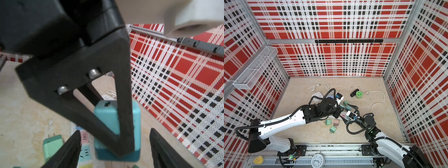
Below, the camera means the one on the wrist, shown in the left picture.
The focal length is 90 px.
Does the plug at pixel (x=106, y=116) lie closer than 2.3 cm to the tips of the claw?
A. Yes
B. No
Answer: B
